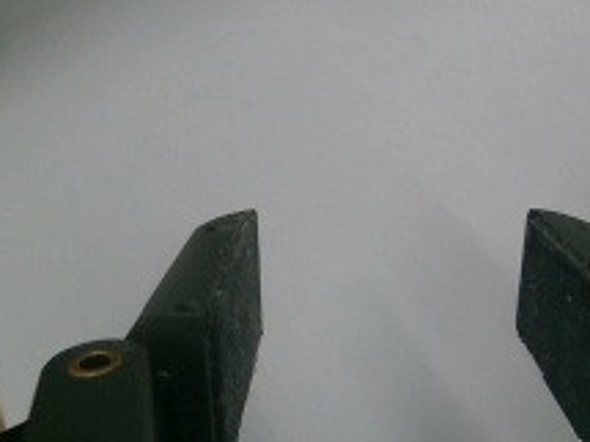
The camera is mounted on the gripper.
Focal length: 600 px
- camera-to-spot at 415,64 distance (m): 0.230
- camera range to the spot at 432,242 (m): 0.187
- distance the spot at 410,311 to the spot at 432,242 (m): 0.024
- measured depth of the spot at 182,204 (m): 0.229
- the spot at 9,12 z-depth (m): 0.338
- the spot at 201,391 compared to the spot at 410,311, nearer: spot at 201,391
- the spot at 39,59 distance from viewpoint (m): 0.307
